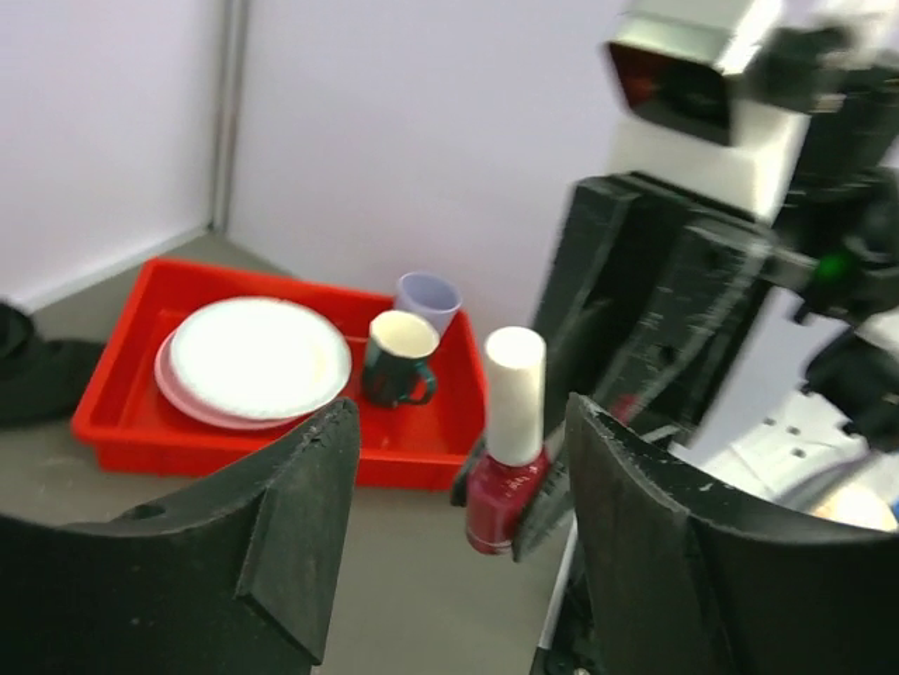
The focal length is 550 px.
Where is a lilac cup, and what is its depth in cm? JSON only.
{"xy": [429, 296], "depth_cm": 77.7}
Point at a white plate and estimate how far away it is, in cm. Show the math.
Pixel: (254, 357)
Opposite edges: (170, 358), (350, 358)
Apparent size = 350 - 170 = 180 px
Actual size ≈ 20.9 cm
Distance = focal length × actual size / apparent size = 550 × 20.9 / 180 = 63.9 cm
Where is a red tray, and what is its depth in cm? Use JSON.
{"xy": [135, 414], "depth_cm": 60.3}
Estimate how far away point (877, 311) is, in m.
0.27
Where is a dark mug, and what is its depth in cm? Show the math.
Pixel: (403, 341)
Opposite edges: (398, 405), (403, 311)
Apparent size = √((403 - 398)² + (405 - 311)²) = 94 px
Actual size ≈ 12.1 cm
Distance = focal length × actual size / apparent size = 550 × 12.1 / 94 = 70.8 cm
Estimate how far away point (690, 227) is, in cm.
16.6
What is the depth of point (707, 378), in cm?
19.7
